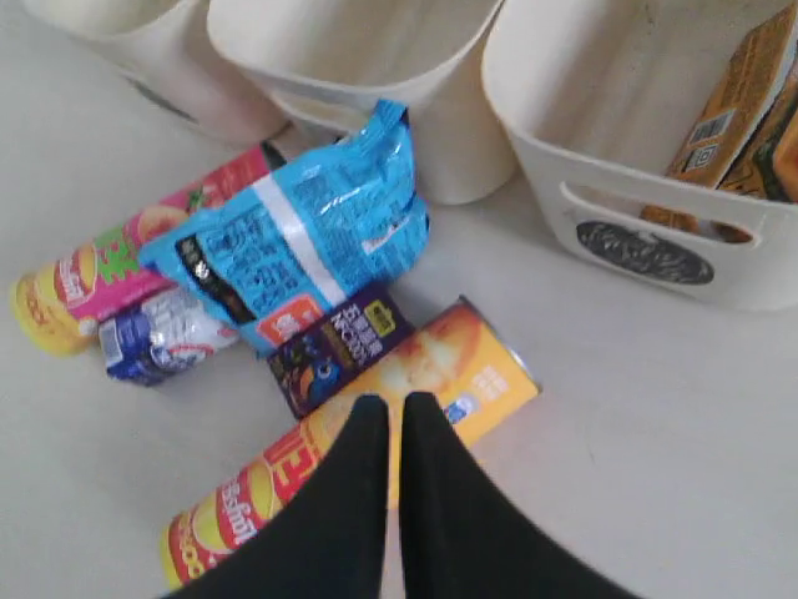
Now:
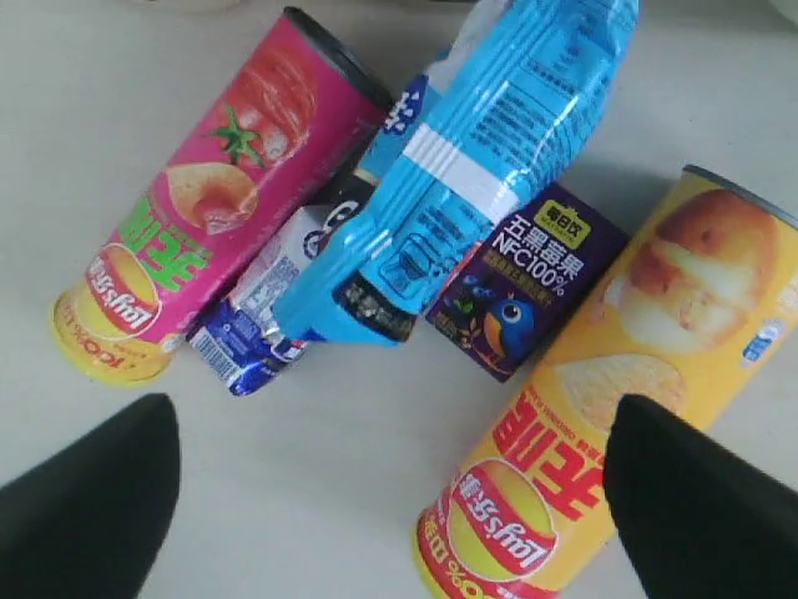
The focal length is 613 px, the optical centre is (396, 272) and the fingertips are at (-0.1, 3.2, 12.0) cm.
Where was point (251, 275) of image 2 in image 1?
[164, 291]
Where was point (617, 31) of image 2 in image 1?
[393, 167]
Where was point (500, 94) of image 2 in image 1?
[316, 174]
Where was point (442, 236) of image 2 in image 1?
[251, 230]
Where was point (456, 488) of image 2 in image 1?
[222, 482]
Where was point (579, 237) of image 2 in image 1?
[387, 330]
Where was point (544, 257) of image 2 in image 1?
[360, 338]
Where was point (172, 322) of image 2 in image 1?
[95, 308]
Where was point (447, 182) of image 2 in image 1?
[267, 207]
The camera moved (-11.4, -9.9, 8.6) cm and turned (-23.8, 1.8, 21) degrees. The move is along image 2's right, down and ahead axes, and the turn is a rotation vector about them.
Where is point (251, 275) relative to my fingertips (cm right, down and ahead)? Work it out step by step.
Match in image 1: (164, 291)
Lens distortion: small
Without the rotation = (164, 291) rotated by (23.8, -1.8, -21) degrees = (106, 124)
Shift in y = 124 - 275 = -151 px
Pixels from centre = 124 - 272 = -148 px
Depth = (focal length * move down - pixels from centre * move ahead) / shift = (613 * (-9.9) - (-148) * 8.6) / (-151) = (-6068.7 - (-1272.8)) / (-151) = -4795.9 / (-151) = 31.8 cm
Right of the camera = (x - centre x) * depth / focal length = (251 - 396) * 31.8 / 613 = -7.5 cm
Down from the camera = (y - centre y) * depth / focal length = (275 - 272) * 31.8 / 613 = 0.2 cm
From the fingertips = (right, down, depth) - fingertips = (-7.5, 0.2, 31.8) - (-0.1, 3.2, 12.0) = (-7.4, -3.0, 19.8) cm
If I closed now, would that point be between the fingertips? no
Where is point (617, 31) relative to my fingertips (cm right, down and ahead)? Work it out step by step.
Match in image 1: (393, 167)
Lens distortion: small
Without the rotation = (393, 167) rotated by (23.8, -1.8, -21) degrees = (275, -113)
Shift in x = 275 - 617 = -342 px
Pixels from centre = 275 - 396 = -121 px
Depth = (focal length * move right - pixels from centre * move ahead) / shift = (613 * (-11.4) - (-121) * 8.6) / (-342) = (-6988.2 - (-1040.6)) / (-342) = -5947.6 / (-342) = 17.4 cm
Right of the camera = (x - centre x) * depth / focal length = (617 - 396) * 17.4 / 613 = 6.3 cm
Down from the camera = (y - centre y) * depth / focal length = (31 - 272) * 17.4 / 613 = -6.8 cm
From the fingertips = (right, down, depth) - fingertips = (6.3, -6.8, 17.4) - (-0.1, 3.2, 12.0) = (6.4, -10.0, 5.4) cm
If I closed now, would that point be between the fingertips? no
